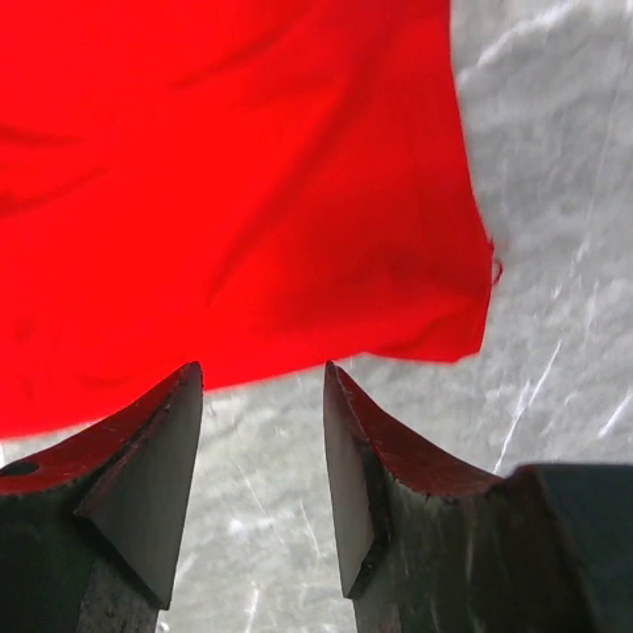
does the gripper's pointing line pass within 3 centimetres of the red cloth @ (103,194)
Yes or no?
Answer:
No.
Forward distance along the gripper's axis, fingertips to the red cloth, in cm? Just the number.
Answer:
7.4
